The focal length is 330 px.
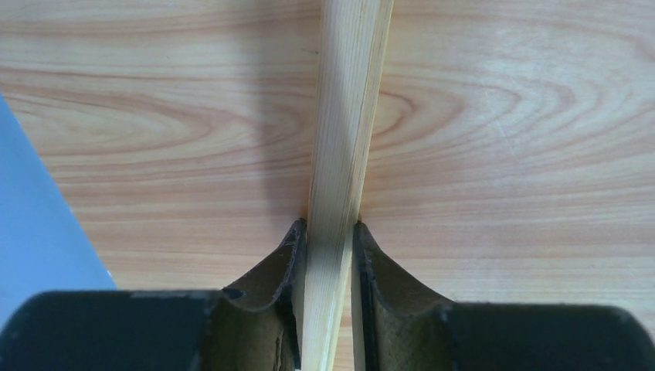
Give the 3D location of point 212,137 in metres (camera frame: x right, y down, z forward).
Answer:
(-0.049, -0.020, 0.133)

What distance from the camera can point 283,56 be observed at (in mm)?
114

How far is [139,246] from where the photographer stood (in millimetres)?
170

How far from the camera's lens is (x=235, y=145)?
0.442 ft

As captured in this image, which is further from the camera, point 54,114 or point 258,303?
point 54,114

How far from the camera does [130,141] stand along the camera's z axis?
0.137 meters

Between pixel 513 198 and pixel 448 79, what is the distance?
5.9 centimetres

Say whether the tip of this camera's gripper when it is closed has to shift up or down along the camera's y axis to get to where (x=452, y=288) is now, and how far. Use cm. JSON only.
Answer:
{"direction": "down", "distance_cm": 3.3}

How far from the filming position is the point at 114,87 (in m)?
0.124

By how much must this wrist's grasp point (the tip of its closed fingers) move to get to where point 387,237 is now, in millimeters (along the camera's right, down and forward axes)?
(26, 5, 4)

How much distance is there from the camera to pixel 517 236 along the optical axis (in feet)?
0.487

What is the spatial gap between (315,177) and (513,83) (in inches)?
3.02

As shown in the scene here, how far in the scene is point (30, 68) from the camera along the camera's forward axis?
4.83 inches

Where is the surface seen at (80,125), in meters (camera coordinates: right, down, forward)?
(-0.103, -0.026, 0.134)

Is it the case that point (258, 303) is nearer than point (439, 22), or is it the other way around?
point (258, 303)

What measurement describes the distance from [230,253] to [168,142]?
6.2 cm

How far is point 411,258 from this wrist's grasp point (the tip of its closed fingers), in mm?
43

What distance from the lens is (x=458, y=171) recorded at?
0.133 m

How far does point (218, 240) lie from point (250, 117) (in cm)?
6.9

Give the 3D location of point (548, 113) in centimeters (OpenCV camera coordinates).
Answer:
(7.7, -2.7, 11.8)

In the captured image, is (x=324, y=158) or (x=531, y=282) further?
(x=531, y=282)

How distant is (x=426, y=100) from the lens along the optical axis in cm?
11.9

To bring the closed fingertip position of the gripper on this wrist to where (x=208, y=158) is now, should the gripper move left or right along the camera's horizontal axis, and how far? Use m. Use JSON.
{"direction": "left", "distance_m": 0.050}

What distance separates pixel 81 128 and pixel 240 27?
0.081 metres

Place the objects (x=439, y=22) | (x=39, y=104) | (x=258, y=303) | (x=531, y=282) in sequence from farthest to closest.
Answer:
(x=531, y=282) → (x=39, y=104) → (x=439, y=22) → (x=258, y=303)

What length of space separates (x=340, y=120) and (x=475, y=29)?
0.052m

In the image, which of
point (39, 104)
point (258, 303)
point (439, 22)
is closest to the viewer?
point (258, 303)
